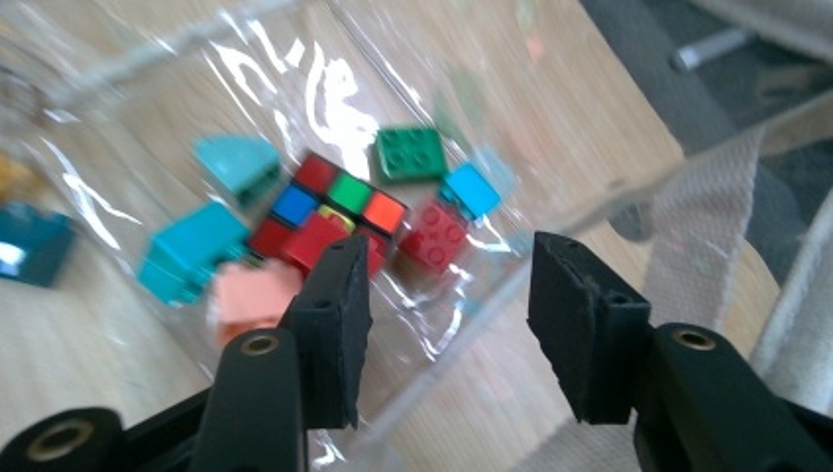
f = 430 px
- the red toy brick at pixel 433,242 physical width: 2.7 cm
